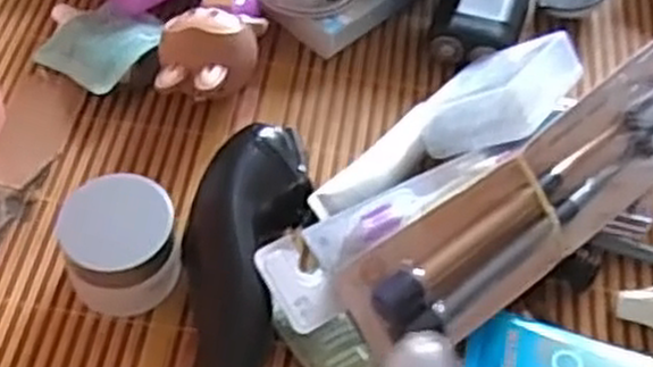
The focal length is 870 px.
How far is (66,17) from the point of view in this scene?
52.1cm

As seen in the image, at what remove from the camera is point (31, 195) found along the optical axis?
1.476ft

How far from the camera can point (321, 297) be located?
395mm

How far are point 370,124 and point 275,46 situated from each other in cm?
7.7

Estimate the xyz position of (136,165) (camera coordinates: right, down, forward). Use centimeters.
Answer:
(-10.4, -1.0, 46.9)

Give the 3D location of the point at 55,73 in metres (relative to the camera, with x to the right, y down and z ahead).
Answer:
(-0.161, -0.065, 0.501)

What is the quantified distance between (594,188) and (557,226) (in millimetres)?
33

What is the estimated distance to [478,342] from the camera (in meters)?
0.414

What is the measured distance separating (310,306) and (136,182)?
98mm

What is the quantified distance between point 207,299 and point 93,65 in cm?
17.0

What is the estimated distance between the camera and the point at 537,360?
1.328ft

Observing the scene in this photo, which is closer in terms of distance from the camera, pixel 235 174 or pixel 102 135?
pixel 235 174

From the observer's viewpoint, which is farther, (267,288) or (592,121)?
(592,121)

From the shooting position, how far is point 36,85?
0.496 m

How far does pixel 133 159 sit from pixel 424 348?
0.285 metres

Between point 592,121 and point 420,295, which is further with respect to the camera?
point 592,121

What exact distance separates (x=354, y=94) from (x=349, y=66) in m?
0.021

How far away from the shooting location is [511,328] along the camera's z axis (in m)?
0.416

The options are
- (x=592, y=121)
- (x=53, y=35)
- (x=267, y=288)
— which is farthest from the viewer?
(x=53, y=35)

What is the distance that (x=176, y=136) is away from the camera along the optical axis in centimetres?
48.4

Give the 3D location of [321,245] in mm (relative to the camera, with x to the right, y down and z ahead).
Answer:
(-3, 28, 406)

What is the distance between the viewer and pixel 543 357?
405 mm

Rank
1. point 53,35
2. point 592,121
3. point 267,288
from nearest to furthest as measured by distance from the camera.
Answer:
1. point 267,288
2. point 592,121
3. point 53,35
